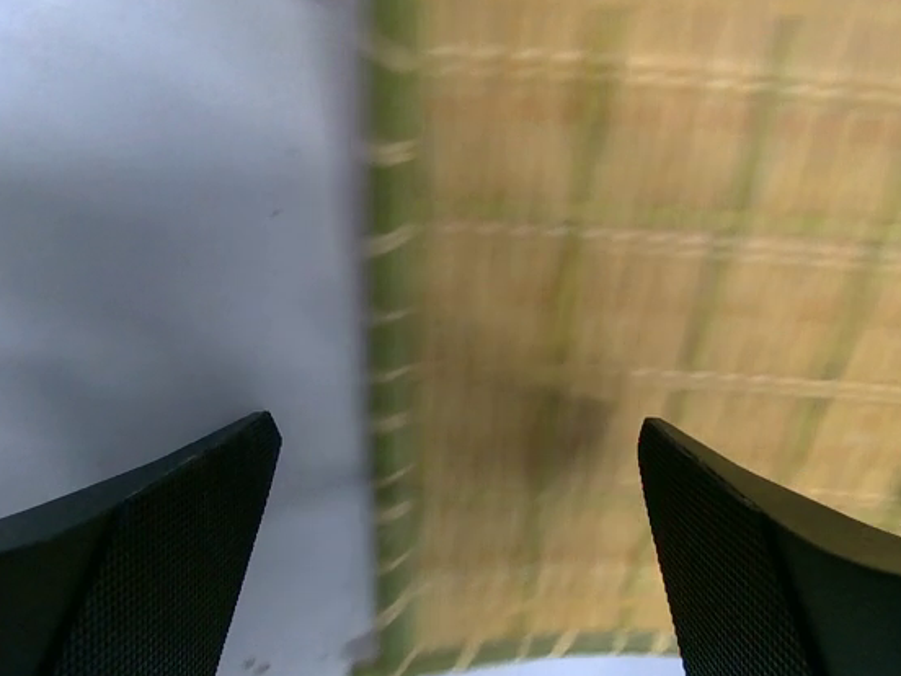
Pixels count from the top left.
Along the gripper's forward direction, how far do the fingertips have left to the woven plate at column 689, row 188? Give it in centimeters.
The woven plate at column 689, row 188 is 3.6 centimeters ahead.
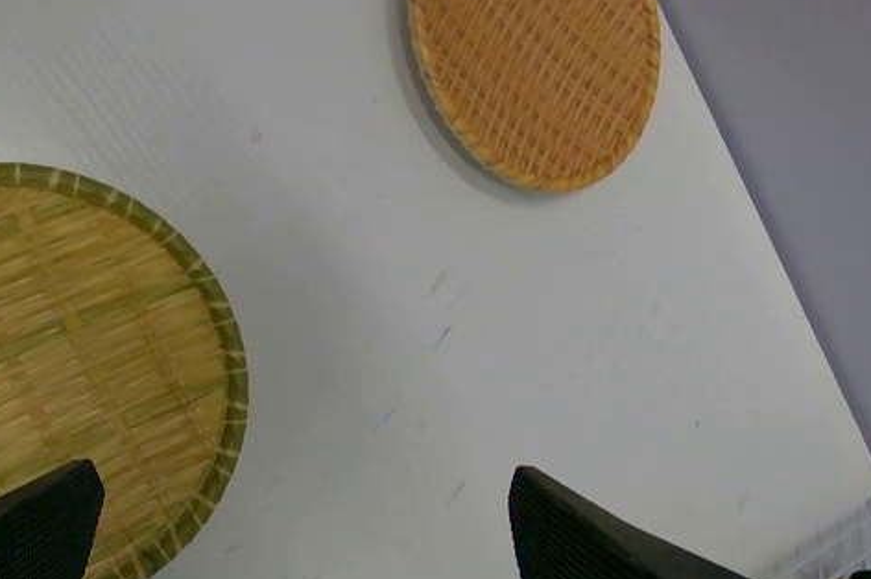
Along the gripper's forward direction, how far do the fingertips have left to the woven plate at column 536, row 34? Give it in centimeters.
The woven plate at column 536, row 34 is 32.4 centimeters ahead.
